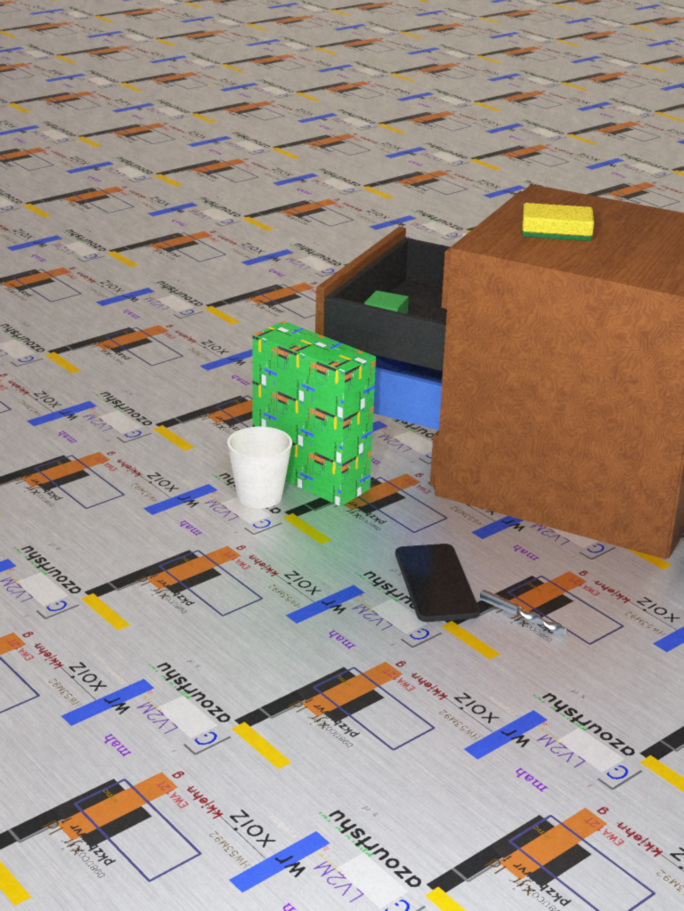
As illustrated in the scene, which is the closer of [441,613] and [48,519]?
[441,613]

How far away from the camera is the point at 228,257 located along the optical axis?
277.1cm

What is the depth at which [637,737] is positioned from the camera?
5.348 ft

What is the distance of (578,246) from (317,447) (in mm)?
424

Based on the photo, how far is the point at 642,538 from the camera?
6.361ft

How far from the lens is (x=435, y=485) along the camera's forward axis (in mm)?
2062

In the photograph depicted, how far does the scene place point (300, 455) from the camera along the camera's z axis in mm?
2040

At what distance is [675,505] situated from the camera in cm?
190.0

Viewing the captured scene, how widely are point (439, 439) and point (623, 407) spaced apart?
0.263m

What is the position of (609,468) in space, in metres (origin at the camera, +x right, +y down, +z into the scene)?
(0.335, 0.016, 1.916)

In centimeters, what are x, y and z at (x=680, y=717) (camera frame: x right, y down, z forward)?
(36.8, 28.5, 166.2)

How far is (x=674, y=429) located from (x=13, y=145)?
6.306 ft

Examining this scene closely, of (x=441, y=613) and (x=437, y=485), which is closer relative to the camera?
(x=441, y=613)

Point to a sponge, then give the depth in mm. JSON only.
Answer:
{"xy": [557, 221], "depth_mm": 1911}

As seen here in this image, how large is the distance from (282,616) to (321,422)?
30.0 centimetres

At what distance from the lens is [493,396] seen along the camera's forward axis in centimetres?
194.8

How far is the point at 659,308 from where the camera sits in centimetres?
179.3

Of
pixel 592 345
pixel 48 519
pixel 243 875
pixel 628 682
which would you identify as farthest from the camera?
pixel 48 519
